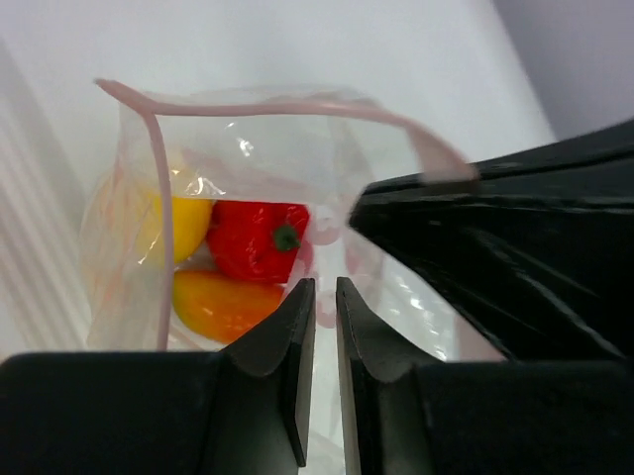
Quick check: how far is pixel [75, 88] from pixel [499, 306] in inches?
Looks like 14 in.
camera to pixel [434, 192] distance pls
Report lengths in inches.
It's about 4 in away.
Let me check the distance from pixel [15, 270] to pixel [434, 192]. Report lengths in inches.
Straight line: 12 in.
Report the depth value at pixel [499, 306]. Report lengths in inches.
The depth is 4 in.
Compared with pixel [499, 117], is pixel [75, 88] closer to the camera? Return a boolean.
True
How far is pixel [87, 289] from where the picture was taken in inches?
About 12 in from the camera.
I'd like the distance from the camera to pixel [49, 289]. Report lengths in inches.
I'd say 12 in.
